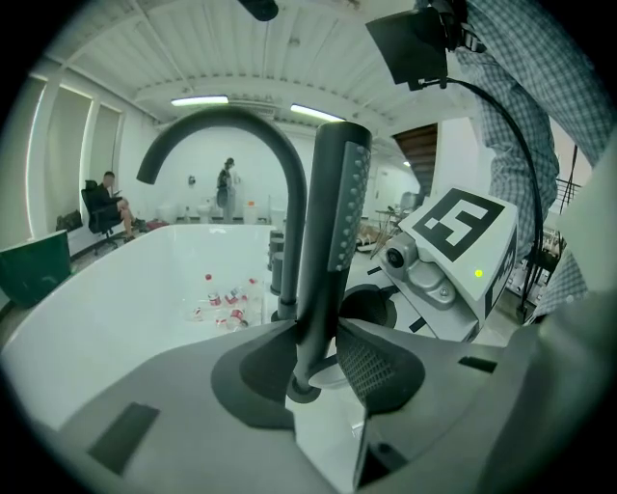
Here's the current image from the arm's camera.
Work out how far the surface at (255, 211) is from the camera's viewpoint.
It's roughly 341.9 centimeters from the lens.
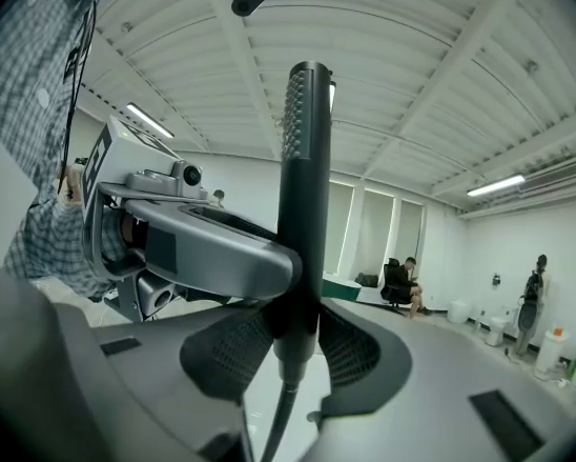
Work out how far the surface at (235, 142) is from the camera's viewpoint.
It's roughly 327.9 centimeters from the lens.
